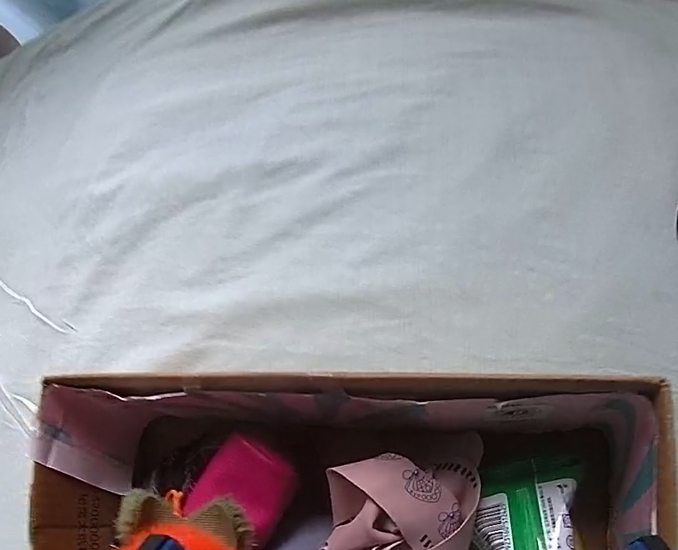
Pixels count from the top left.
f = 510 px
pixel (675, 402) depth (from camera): 23.9 cm
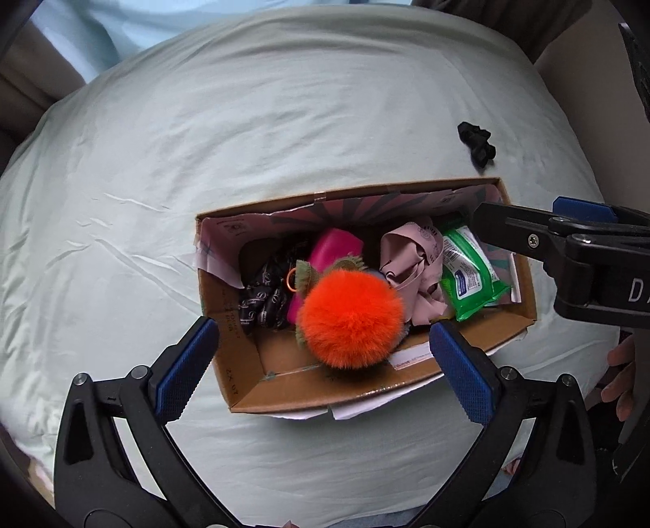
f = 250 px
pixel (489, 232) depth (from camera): 9.9 cm
